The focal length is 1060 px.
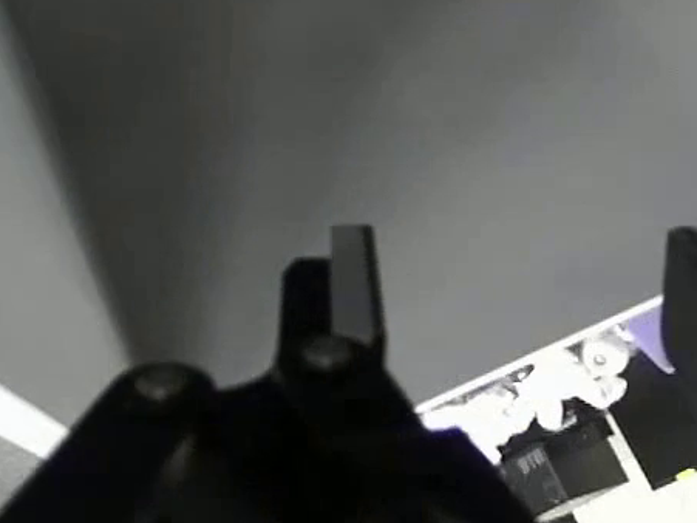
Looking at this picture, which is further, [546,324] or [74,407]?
[546,324]

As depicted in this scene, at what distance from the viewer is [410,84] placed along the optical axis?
0.598 m

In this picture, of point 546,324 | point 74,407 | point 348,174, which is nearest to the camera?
point 74,407

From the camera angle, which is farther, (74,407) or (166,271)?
(166,271)

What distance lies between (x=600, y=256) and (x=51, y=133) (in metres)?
0.307

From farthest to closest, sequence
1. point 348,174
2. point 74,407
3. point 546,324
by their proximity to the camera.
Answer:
point 348,174 → point 546,324 → point 74,407

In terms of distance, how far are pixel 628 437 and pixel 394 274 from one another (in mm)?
2606

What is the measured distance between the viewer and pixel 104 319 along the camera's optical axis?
50.2cm

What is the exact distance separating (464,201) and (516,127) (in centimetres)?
5.3

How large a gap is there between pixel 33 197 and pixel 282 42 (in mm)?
216

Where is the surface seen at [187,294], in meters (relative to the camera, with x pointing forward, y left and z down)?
(0.570, 0.087, 0.017)

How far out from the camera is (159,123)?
1.994 ft

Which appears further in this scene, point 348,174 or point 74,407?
point 348,174

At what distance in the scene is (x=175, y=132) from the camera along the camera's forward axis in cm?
60.4

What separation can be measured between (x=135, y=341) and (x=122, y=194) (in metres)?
0.089

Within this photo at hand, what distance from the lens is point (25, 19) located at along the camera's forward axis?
0.637 metres

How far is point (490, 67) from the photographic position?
1.957 feet

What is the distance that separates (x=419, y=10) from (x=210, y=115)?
137 millimetres

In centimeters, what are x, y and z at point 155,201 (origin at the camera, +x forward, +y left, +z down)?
(59.1, 10.9, -3.4)

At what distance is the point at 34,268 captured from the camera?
40.3cm

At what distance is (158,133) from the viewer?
606 millimetres

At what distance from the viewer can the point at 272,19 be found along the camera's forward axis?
62.2 centimetres

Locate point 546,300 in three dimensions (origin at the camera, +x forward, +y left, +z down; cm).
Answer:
(54.9, -10.1, 1.9)
